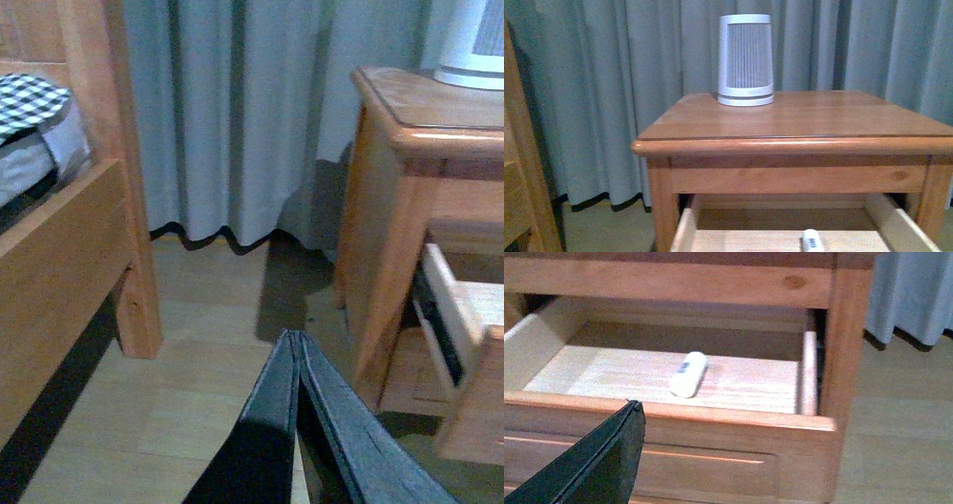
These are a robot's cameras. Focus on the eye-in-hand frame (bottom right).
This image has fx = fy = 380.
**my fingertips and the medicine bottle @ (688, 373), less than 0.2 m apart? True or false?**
False.

